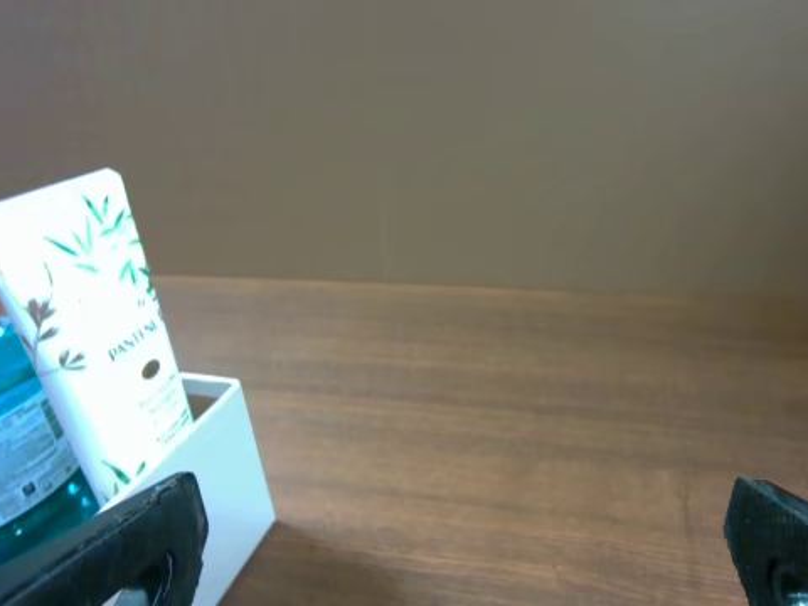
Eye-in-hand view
side shift to align with the translucent teal bottle = Left 24 centimeters.
camera range to the translucent teal bottle = 28 centimeters.
